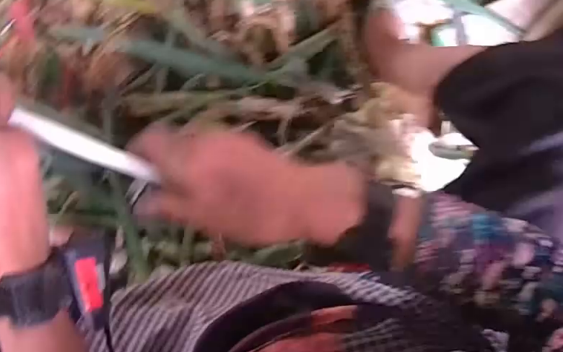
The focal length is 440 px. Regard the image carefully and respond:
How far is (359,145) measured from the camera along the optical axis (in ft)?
2.04

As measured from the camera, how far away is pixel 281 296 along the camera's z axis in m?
0.42

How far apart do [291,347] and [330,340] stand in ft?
0.10

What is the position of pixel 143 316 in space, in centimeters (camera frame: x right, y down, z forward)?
(-14.6, 13.5, 42.1)

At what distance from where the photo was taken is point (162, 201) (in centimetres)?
30.2

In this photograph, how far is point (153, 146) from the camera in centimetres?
30.9

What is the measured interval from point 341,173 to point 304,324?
0.14 m

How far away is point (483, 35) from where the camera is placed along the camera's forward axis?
769 millimetres

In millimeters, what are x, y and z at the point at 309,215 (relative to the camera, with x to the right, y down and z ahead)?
(17, 24, 275)

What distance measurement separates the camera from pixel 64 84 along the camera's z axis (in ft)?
2.49

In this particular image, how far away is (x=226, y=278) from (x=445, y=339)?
28.4 cm

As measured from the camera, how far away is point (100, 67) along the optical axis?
0.70 metres

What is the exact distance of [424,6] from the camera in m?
0.76

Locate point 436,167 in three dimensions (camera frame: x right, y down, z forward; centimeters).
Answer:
(26.0, -1.6, 71.5)

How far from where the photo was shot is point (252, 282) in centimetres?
52.3
